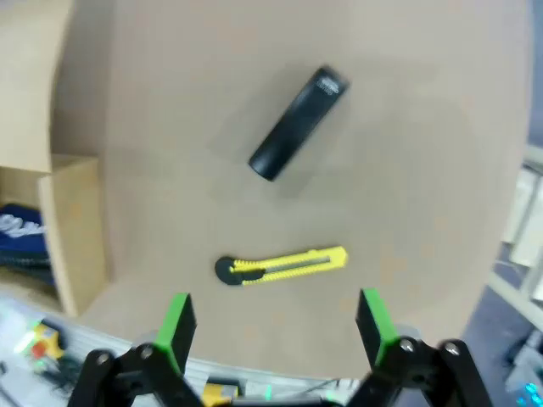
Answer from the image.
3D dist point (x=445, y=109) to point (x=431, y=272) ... 7.3 in
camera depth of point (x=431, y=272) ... 12.8 in
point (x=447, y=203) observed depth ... 11.7 in
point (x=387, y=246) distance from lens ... 12.6 in
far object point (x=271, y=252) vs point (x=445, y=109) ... Point (x=271, y=252)
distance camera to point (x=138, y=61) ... 11.1 in
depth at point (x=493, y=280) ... 25.3 in
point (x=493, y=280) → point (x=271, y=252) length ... 26.3 in
